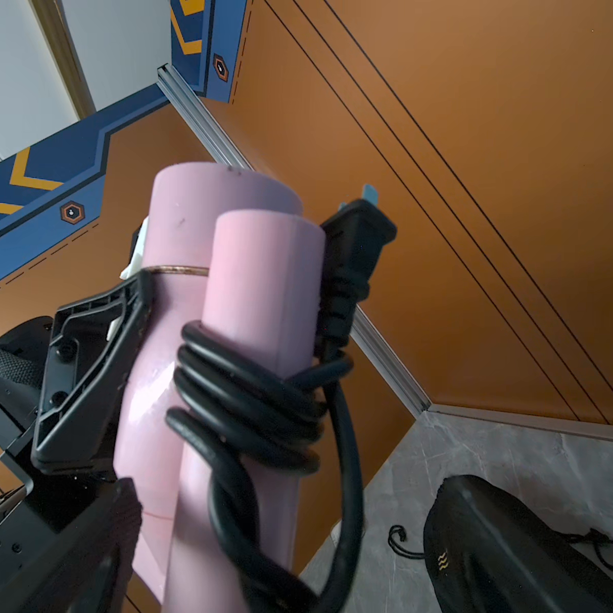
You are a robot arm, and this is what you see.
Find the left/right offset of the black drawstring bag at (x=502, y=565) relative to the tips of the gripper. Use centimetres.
4.1 cm right.
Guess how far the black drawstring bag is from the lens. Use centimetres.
6.7 cm.
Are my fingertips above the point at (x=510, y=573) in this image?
Yes.
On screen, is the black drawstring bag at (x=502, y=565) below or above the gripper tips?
Below.
